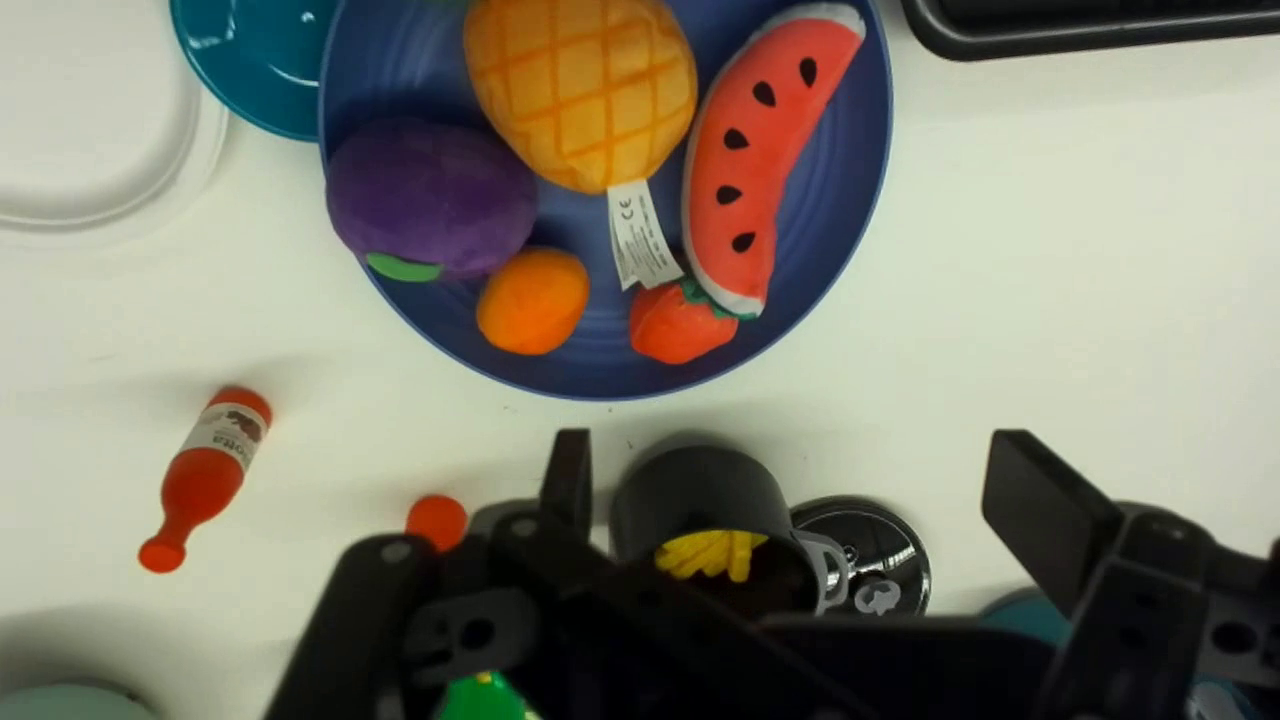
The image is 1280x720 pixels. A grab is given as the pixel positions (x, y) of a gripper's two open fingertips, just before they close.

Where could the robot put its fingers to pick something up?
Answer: [[155, 477], [228, 537]]

